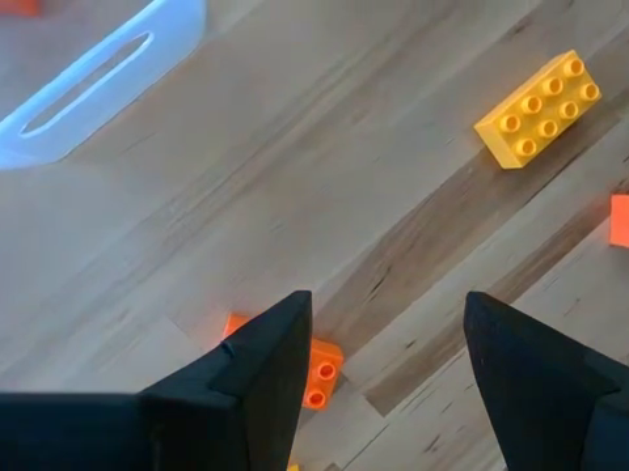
By my estimate, the red-orange studded block near (325,353) is 0.22 meters from the camera.
The length of the yellow brick near (518,130) is about 0.07 meters.
Measured across, the yellow brick near (518,130) comes to 0.03 meters.
